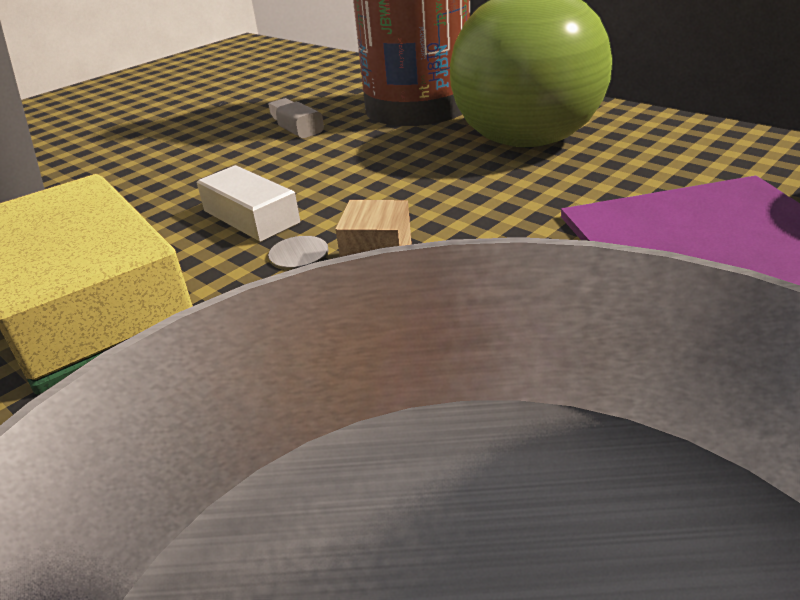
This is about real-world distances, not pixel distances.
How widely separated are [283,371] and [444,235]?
4.93 inches

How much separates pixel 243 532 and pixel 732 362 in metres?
0.14

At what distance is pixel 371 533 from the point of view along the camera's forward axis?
0.17m

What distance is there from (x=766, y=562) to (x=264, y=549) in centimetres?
11.8

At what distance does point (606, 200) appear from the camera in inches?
12.22

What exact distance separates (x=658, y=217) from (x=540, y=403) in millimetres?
127

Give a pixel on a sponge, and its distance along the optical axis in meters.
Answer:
[80,277], 0.223 meters

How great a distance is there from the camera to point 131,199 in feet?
1.16

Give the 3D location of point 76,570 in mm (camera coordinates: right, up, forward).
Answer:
(-74, -62, 153)

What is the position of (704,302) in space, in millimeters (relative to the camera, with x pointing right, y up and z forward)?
(82, -1, 182)

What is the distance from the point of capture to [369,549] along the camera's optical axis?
6.50 inches

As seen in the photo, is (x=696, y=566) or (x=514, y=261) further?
(x=514, y=261)

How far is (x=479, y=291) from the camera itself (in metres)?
0.20

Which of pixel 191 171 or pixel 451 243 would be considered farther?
pixel 191 171

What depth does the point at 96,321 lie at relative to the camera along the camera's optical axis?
22.8 centimetres

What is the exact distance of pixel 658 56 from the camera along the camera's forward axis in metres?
0.59

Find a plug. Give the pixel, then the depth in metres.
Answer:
(297,117), 0.397 metres

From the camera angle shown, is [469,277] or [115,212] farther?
[115,212]

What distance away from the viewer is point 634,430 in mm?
190
